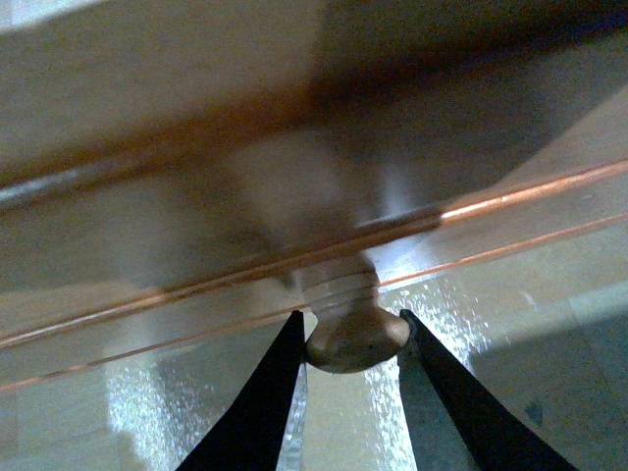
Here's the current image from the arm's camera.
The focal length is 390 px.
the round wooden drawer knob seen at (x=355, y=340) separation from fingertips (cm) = 2
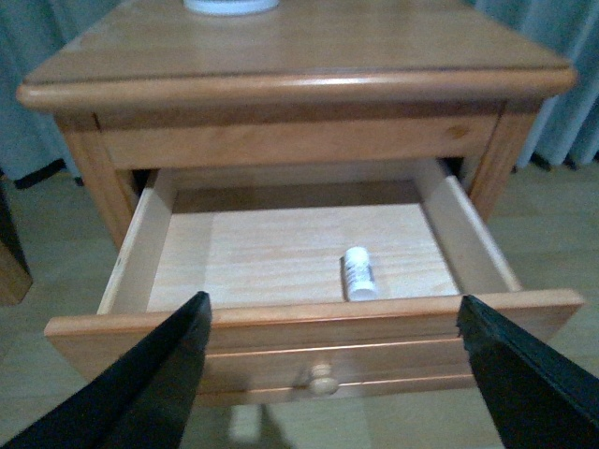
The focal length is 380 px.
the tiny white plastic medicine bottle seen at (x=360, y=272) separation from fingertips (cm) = 28
